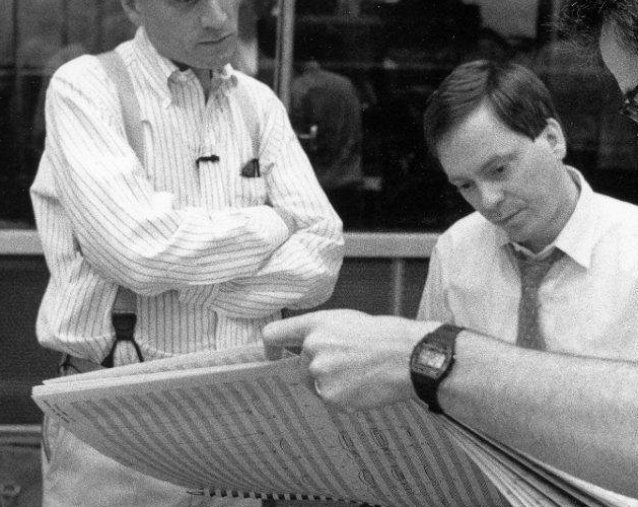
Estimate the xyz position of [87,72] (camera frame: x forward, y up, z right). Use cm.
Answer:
(204, 33, -42)

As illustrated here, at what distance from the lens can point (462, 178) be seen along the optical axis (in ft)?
6.74

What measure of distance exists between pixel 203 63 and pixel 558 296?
2.52ft

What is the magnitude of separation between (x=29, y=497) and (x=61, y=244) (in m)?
1.10

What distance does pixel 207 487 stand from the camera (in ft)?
4.79

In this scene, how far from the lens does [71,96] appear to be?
78.6 inches

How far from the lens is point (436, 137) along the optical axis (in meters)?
2.07

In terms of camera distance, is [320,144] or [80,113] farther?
[320,144]

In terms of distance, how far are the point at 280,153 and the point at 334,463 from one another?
992 millimetres

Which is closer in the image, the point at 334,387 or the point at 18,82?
the point at 334,387

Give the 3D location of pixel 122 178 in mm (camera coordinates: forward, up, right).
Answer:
(1920, 126, -333)

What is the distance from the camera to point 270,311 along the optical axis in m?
2.06

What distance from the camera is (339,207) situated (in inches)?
125

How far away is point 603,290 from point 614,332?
0.08 m

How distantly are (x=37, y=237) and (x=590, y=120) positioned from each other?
4.96ft

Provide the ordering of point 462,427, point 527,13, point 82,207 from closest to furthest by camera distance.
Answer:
point 462,427 < point 82,207 < point 527,13

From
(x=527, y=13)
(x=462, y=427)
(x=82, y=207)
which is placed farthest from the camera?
(x=527, y=13)

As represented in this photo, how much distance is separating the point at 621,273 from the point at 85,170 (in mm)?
939

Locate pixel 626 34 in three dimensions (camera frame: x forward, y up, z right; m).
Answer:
(1.25, 0.24, 0.34)

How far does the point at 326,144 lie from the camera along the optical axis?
314cm

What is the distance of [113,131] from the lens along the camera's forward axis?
1.97 metres

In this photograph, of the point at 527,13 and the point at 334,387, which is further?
the point at 527,13

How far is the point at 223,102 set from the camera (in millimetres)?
2159
